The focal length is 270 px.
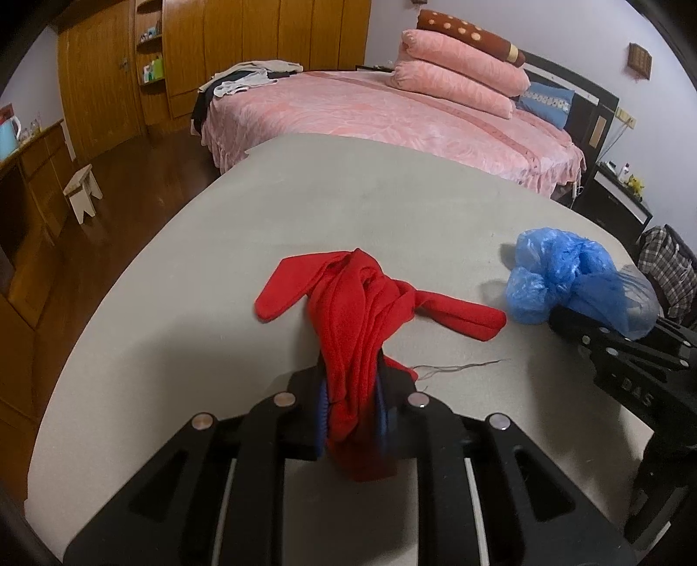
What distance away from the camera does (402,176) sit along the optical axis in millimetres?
256

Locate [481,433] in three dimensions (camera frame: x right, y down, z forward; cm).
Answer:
(3.9, 4.4, 6.5)

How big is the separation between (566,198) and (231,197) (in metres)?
1.705

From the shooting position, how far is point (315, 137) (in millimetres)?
315

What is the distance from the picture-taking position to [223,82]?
2.850 feet

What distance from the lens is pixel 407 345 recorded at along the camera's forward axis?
0.135 meters

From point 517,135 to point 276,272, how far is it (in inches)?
43.73

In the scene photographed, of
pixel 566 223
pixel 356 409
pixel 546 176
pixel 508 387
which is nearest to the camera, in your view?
pixel 356 409

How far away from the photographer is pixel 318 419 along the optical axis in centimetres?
7.3

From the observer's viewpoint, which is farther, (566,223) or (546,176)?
(546,176)

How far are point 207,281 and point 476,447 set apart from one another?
0.532 ft

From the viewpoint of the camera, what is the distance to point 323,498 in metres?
0.084

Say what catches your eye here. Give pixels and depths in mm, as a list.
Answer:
- grey table (305, 209): 203 mm

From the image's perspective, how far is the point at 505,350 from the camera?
136 mm

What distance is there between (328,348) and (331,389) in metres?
0.016

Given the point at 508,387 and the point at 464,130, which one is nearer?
the point at 508,387

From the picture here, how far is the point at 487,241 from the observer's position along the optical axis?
0.201 meters

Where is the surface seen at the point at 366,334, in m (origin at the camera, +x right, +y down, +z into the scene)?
(0.007, 0.020, 0.109)
